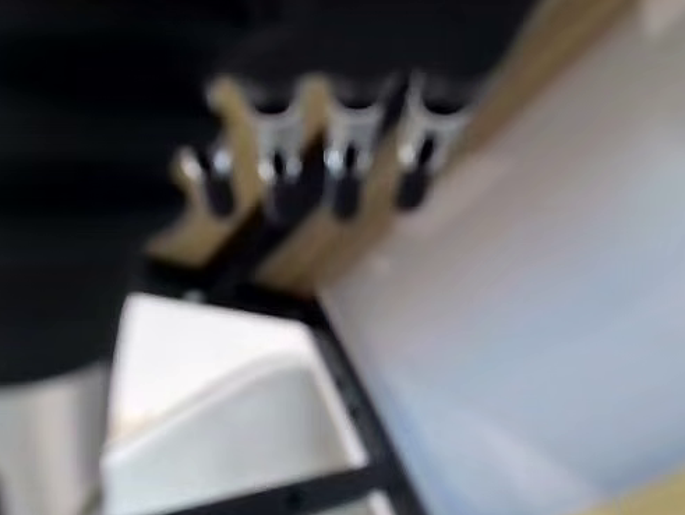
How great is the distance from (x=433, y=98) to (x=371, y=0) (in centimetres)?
3.3

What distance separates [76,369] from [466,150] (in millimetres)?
505

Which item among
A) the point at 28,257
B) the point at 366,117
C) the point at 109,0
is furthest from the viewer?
the point at 366,117

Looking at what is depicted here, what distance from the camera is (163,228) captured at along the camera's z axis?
0.080 meters

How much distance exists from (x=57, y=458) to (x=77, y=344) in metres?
0.036

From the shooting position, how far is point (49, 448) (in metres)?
0.094

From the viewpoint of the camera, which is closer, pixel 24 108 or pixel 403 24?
pixel 24 108

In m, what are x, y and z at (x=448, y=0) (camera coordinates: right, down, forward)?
(0.016, -0.038, 0.070)

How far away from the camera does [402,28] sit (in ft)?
0.238

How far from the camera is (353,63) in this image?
7.7 centimetres

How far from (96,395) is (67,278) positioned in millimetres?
35

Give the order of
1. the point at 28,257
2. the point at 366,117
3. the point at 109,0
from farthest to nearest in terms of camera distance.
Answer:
the point at 366,117, the point at 28,257, the point at 109,0

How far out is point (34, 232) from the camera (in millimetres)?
64

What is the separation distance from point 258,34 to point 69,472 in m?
0.107

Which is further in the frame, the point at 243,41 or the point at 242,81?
the point at 242,81

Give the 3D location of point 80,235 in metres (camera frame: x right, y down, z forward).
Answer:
(-0.042, -0.004, 0.070)

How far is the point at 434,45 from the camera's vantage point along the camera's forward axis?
0.251 feet

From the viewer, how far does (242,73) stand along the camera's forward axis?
7.6 cm

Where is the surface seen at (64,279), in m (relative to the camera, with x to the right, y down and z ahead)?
(-0.048, 0.004, 0.075)

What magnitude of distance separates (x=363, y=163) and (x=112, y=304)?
0.089 meters

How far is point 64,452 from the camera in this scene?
9.7cm

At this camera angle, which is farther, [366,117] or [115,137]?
[366,117]

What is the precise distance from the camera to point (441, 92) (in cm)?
9.1
